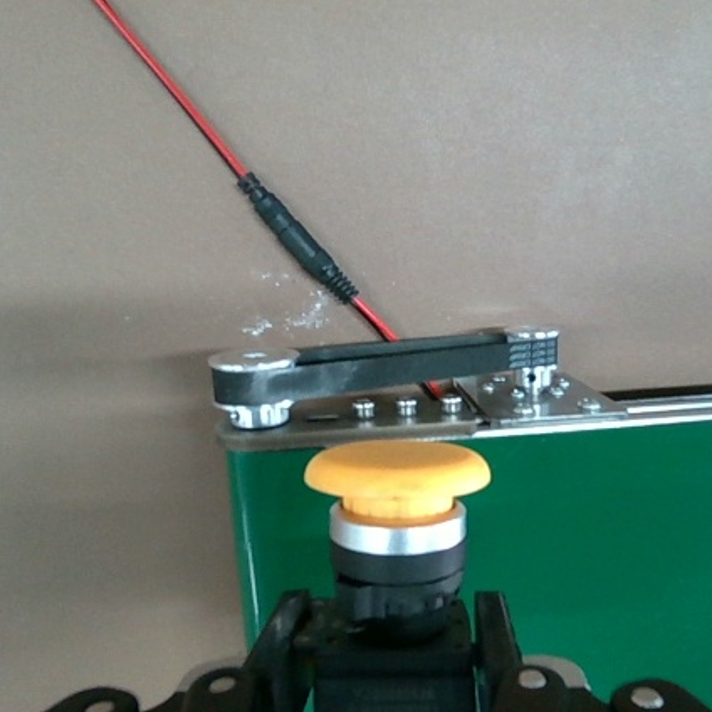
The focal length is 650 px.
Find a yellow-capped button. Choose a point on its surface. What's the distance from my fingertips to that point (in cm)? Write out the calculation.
Where the fingertips would meet: pixel (394, 627), depth ≈ 16.4 cm
Yellow-capped button: pixel (413, 482), depth ≈ 13.3 cm
Forward = object depth - fingertip depth = 13.3 - 16.4 = -3.1 cm
Right of the fingertips ≈ 0.6 cm
Down from the fingertips ≈ -4.2 cm
Distance = √(forward² + right² + down²) = √((-3.1)² + 0.6² + (-4.2)²) = 5.3 cm
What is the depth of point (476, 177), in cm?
26.0
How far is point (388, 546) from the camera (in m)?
0.131
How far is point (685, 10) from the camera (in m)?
0.260
